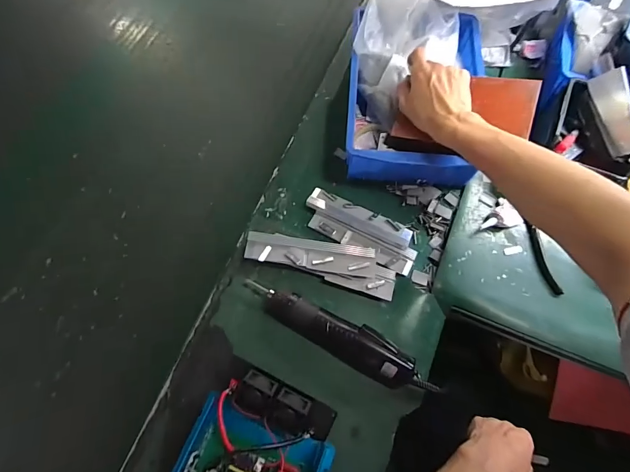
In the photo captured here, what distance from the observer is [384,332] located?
48.9 centimetres

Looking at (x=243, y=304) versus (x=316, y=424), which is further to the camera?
(x=243, y=304)

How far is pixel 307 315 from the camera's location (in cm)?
46.5

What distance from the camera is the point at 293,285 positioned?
507 millimetres

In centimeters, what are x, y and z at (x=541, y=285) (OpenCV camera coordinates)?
(31.6, 6.9, 51.1)

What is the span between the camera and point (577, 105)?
1.732 ft

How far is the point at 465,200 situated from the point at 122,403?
1.818 feet

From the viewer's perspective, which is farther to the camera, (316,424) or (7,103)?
(7,103)

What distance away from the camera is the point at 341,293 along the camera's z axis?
499 millimetres

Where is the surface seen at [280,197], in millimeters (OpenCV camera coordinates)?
(-53, -60, 567)

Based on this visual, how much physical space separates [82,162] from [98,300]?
0.240 meters

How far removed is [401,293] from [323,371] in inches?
5.80

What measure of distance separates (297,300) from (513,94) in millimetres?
403

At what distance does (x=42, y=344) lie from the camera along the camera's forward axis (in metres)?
0.481

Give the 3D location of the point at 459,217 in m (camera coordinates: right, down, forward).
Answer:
(0.218, -0.028, 0.552)

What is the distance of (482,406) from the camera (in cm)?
107.7

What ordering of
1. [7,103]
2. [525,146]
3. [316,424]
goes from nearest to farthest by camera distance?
[525,146] → [316,424] → [7,103]

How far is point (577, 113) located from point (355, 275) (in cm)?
40.1

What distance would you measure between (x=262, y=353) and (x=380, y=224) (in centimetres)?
24.5

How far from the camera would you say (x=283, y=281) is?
20.06 inches

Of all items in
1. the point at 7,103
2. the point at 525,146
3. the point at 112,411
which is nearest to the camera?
the point at 525,146

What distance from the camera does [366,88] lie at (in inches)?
22.56

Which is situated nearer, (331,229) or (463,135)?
(463,135)
